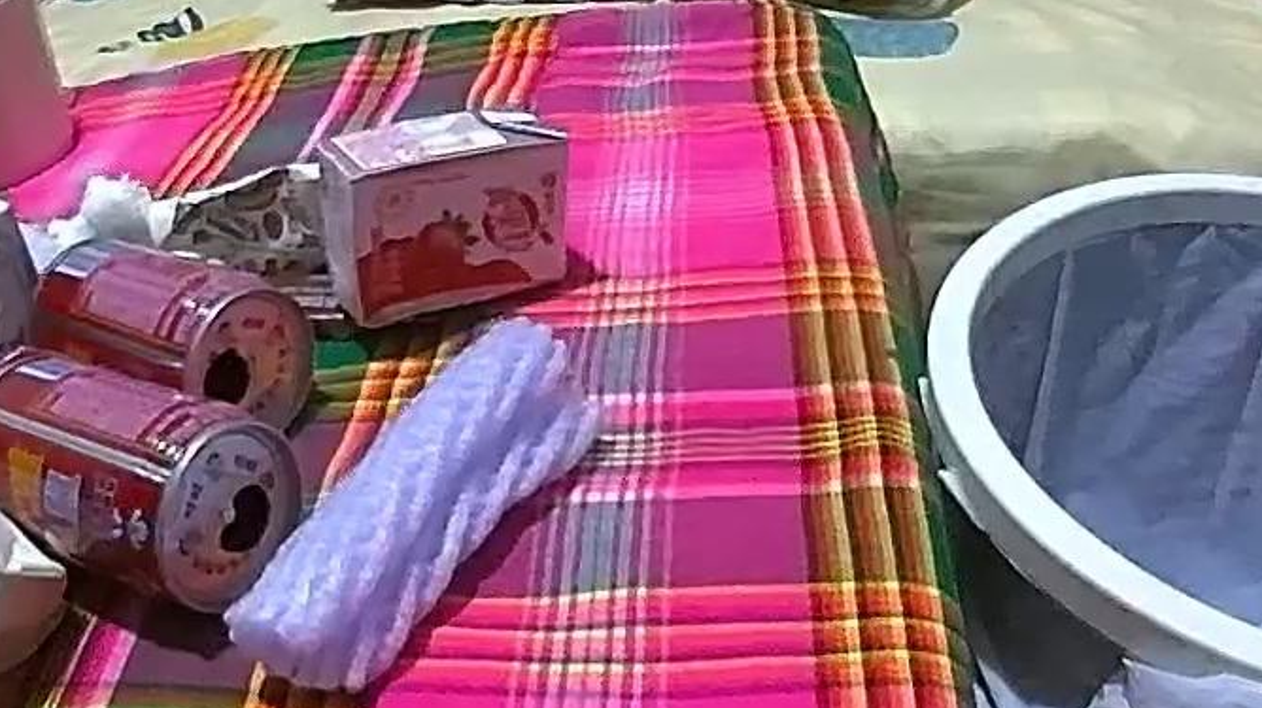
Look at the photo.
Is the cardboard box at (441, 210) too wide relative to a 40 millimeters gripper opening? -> Yep.
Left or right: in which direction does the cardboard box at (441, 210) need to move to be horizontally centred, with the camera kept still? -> Right.
